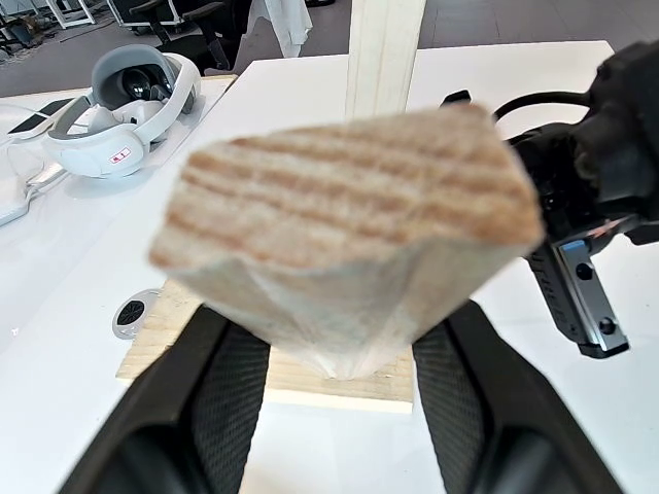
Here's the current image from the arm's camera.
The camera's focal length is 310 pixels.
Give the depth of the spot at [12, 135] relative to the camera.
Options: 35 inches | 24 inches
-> 24 inches
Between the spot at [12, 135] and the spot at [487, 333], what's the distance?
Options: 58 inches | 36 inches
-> 36 inches
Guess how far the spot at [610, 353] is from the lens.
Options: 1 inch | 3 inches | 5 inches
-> 5 inches
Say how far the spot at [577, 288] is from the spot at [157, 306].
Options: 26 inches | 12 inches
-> 12 inches
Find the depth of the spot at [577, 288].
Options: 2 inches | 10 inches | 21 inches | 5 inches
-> 5 inches
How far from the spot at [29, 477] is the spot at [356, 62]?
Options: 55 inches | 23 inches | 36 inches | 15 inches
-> 15 inches
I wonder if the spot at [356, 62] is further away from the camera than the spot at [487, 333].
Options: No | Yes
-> Yes
